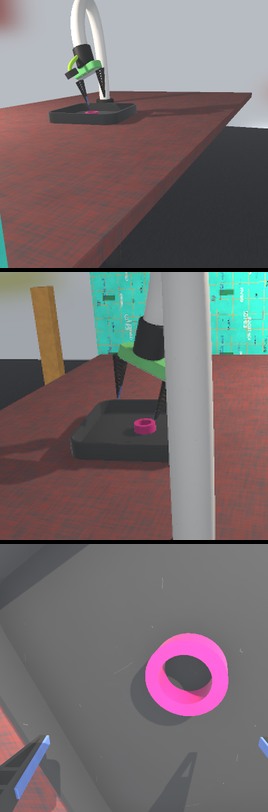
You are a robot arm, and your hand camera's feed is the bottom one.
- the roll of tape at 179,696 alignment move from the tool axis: Right: 1.9 centimetres; up: 0.2 centimetres.
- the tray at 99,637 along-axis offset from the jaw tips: 7.2 centimetres.
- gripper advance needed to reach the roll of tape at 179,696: 4.3 centimetres.
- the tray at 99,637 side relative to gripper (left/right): Left.
